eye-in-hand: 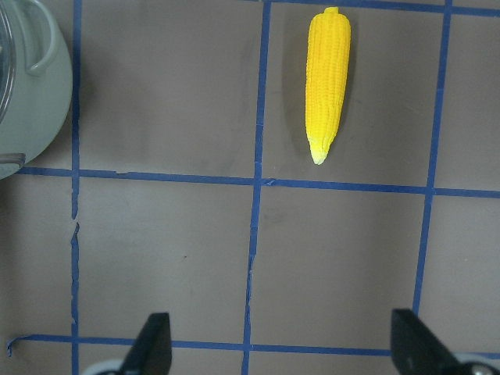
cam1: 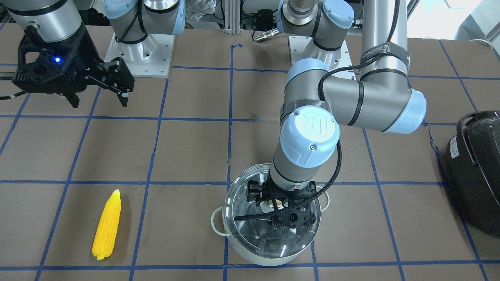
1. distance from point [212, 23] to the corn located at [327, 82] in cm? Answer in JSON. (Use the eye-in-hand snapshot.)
{"value_cm": 16.7}
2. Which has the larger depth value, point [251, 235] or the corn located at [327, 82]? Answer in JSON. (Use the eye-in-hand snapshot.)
{"value": "point [251, 235]"}
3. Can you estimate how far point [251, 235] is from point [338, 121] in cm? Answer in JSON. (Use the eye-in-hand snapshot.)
{"value_cm": 19.0}
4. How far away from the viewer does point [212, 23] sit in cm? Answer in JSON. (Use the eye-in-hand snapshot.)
{"value_cm": 46.7}
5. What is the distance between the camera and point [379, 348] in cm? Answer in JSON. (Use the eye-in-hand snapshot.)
{"value_cm": 52.2}
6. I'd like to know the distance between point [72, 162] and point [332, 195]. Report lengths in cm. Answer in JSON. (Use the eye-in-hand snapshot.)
{"value_cm": 35.3}
